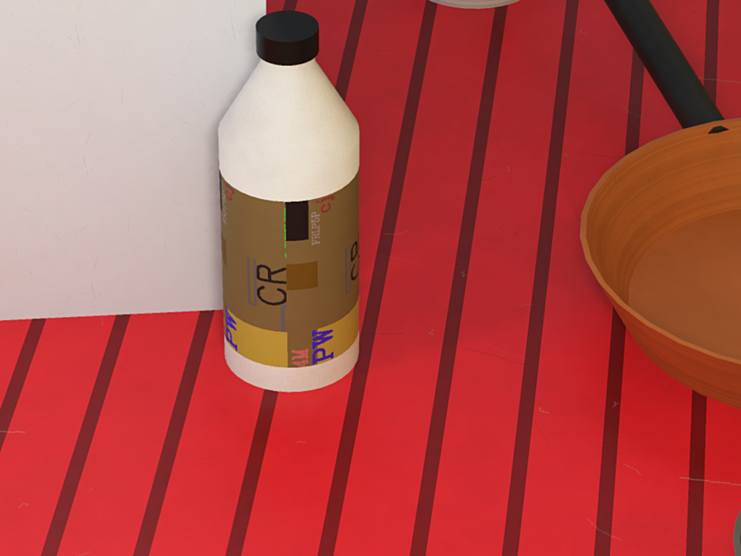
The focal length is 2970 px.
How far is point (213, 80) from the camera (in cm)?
146.6
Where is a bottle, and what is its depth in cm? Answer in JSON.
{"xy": [289, 216], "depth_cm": 142.7}
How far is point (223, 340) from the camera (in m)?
1.522
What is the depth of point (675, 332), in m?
1.523
